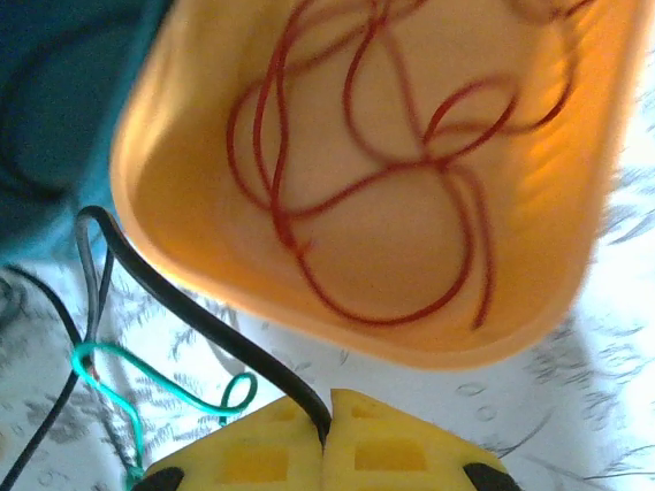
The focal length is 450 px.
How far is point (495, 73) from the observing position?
8.60 inches

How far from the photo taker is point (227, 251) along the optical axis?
0.20 meters

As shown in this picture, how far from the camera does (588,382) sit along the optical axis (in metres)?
0.19

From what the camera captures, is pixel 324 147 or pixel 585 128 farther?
pixel 324 147

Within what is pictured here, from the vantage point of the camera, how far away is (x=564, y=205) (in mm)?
157

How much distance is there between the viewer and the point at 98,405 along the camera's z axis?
202 millimetres

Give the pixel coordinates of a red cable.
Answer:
(428,163)

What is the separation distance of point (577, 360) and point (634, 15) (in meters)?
0.13

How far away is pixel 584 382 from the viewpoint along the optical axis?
189 millimetres

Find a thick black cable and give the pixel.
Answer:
(198, 315)

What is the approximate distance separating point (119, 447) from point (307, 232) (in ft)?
0.42

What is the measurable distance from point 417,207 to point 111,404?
0.17 meters

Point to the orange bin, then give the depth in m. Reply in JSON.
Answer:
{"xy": [543, 200], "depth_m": 0.179}

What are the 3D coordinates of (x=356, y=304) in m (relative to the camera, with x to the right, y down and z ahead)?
(0.013, 0.026, 0.199)

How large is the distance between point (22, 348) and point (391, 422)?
208 millimetres

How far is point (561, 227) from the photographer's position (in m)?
0.15

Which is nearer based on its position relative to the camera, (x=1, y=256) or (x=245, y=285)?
(x=1, y=256)

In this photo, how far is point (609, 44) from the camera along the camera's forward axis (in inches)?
6.56

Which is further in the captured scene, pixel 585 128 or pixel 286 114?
pixel 286 114

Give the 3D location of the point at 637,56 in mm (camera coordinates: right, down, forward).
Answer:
(102, -63, 150)
